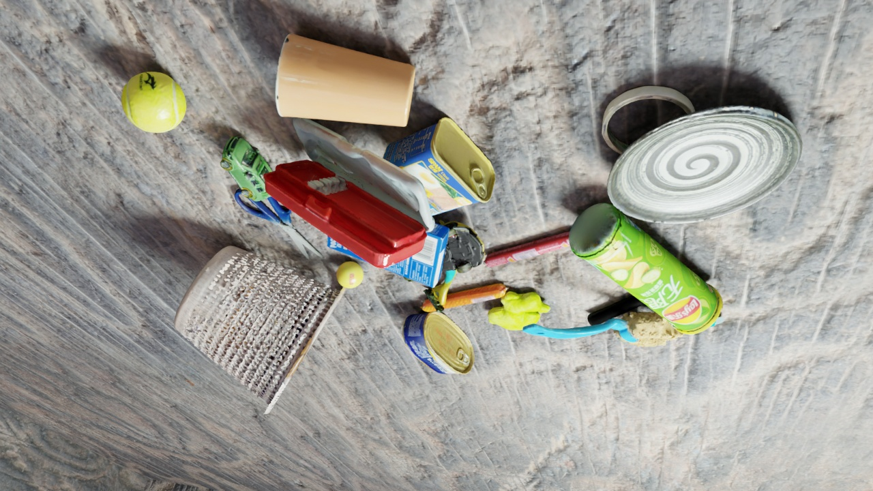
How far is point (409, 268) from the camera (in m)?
0.785
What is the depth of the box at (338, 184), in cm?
66.8
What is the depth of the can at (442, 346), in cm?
103.4
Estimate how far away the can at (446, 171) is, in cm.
69.0
